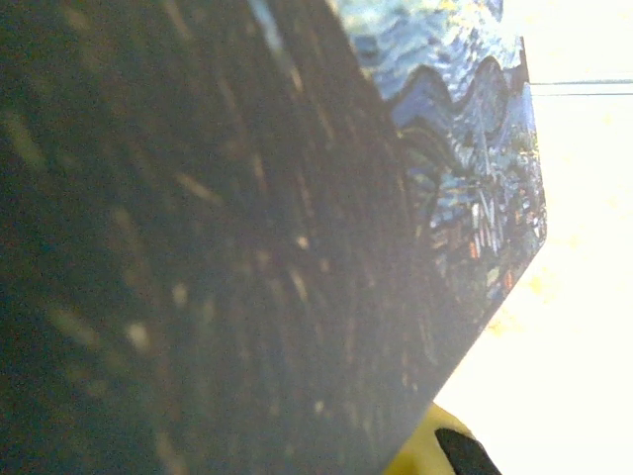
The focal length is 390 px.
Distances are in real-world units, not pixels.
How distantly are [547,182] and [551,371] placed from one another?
12.03 inches

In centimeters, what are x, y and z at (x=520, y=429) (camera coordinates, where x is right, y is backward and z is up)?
(31.7, -58.4, -29.0)

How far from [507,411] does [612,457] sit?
150 mm

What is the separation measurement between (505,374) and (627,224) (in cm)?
31.5

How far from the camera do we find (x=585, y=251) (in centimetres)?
62.3

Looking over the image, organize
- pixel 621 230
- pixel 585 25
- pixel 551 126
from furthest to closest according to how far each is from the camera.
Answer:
pixel 551 126 > pixel 621 230 > pixel 585 25

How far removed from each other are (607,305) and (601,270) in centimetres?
5.4

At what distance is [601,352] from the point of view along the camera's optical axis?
1.941 ft

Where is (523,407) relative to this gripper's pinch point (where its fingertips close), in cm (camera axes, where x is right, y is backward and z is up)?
(32.3, -49.6, -22.3)

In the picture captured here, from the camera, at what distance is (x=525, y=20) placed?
0.543 meters

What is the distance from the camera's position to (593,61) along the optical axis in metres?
0.615

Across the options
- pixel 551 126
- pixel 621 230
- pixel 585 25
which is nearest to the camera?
pixel 585 25

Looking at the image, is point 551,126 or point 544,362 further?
point 551,126

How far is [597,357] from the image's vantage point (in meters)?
0.591

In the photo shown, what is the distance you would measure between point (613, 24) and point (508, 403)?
1.861 feet

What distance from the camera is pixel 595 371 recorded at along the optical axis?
58.7 centimetres

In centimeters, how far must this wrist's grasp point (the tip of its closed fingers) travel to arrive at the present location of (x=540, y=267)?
64.8

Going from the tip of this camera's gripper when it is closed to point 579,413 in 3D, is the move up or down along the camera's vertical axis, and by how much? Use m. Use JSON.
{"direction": "down", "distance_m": 0.228}

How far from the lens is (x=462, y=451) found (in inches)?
2.23

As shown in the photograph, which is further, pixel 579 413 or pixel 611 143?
pixel 611 143

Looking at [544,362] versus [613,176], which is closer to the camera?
[544,362]

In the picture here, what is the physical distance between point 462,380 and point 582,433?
7.18 inches

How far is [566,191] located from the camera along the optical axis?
0.643 meters

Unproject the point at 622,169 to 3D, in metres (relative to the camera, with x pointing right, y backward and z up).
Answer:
(0.516, -0.639, 0.114)

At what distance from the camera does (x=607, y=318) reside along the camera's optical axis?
60.0 cm

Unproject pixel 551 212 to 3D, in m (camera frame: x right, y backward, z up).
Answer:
(0.398, -0.641, 0.043)
